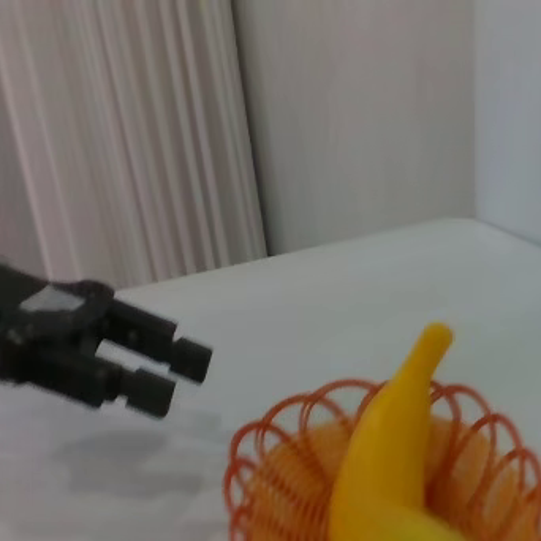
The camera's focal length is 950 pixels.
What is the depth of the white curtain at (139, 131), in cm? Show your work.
Real span ≈ 31.8 cm
Opposite edges: (17, 149), (243, 116)
Apparent span = √((243 - 17)² + (149 - 116)²) = 228 px
Distance from the camera = focal length × real span / apparent span = 950 × 31.8 / 228 = 132.5 cm
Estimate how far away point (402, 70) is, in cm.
91.9
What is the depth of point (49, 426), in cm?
53.7
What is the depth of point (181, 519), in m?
0.44
